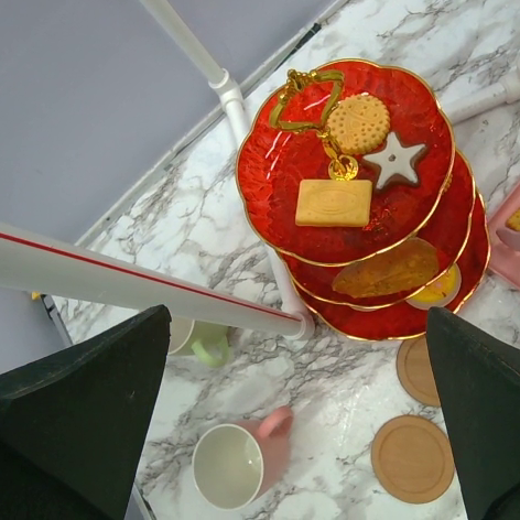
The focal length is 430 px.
Compared with the fingertips, the round cookie at (360, 122) sits off to the side by 0.040 meters right.
The remaining forward travel before the fingers are even with the pink mug is 0.068 meters.
The sideways correction needed to align the end effector with the pink mug is 0.084 meters left.
The round cookie at (360, 122) lies ahead of the gripper tips, along the gripper axis, by 0.206 meters.
